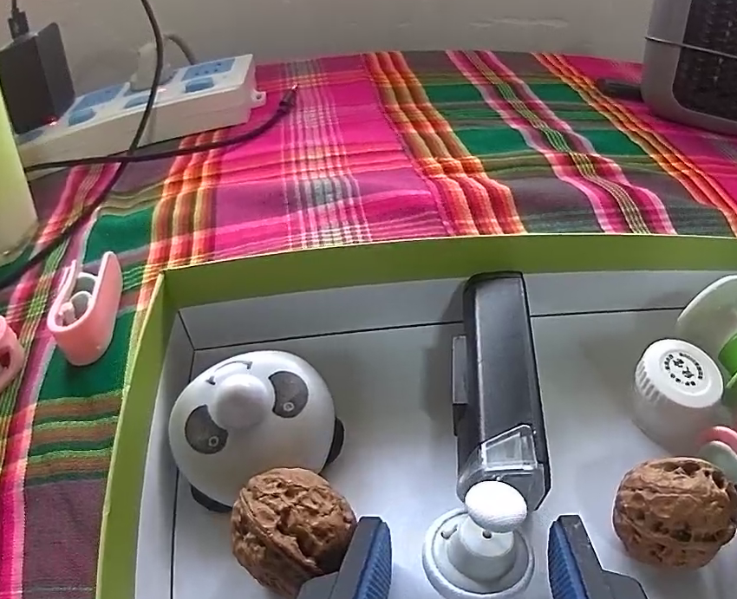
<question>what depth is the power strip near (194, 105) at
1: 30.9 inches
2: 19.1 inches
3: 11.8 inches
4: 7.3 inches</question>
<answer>3</answer>
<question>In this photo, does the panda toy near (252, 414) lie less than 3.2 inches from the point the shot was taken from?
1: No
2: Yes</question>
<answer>1</answer>
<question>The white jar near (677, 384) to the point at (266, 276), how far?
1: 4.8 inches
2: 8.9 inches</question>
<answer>1</answer>
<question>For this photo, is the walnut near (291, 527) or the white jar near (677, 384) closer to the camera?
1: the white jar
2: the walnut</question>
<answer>2</answer>
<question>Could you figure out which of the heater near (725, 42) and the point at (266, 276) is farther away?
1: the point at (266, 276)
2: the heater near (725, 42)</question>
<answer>2</answer>
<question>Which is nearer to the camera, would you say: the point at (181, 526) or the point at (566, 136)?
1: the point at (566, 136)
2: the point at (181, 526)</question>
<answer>2</answer>
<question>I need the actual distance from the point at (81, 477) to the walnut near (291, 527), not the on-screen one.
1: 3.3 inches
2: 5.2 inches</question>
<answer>1</answer>
